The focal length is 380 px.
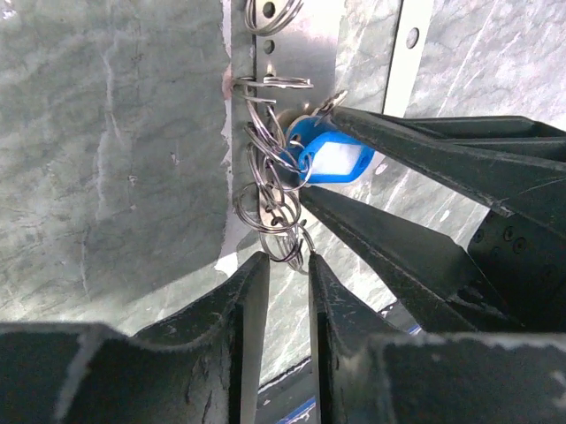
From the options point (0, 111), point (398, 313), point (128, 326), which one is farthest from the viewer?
point (398, 313)

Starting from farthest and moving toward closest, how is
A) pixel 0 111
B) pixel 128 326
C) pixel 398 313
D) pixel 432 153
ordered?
1. pixel 398 313
2. pixel 128 326
3. pixel 432 153
4. pixel 0 111

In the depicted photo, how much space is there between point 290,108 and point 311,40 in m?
0.023

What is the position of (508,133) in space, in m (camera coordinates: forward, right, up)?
(0.138, 0.085, 0.029)

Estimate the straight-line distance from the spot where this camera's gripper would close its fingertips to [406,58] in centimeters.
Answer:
9.6

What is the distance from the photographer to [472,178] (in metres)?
0.105

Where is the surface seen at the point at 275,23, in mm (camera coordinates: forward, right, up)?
(112, -2, 56)

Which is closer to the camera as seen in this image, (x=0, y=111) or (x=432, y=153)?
(x=0, y=111)

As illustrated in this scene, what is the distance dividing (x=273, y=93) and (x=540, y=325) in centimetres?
11.5

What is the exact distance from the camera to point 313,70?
0.130 m

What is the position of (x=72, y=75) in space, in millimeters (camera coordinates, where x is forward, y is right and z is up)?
(91, -49, 32)

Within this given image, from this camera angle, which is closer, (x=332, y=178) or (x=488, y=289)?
(x=488, y=289)

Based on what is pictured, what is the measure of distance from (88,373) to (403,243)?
116 mm

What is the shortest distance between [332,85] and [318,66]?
0.035 feet

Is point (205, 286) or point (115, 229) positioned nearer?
point (115, 229)

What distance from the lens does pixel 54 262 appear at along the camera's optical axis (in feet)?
0.367

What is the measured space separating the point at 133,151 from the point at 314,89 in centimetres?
6.5

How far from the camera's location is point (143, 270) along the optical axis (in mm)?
133

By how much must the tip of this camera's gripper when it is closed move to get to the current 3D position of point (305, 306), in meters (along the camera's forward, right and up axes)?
(0.064, 0.011, -0.035)

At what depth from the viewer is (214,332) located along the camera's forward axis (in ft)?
0.241

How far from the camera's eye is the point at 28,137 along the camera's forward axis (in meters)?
0.092

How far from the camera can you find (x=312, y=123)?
13.9 cm

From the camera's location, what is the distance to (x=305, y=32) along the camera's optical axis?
0.120 meters

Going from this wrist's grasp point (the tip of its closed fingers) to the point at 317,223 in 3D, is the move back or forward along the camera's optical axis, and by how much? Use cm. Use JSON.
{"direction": "forward", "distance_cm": 2.9}

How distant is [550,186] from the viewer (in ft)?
0.300

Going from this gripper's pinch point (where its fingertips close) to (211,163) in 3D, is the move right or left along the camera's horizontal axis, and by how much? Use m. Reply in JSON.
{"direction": "left", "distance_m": 0.025}

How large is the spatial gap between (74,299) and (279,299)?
0.097 metres
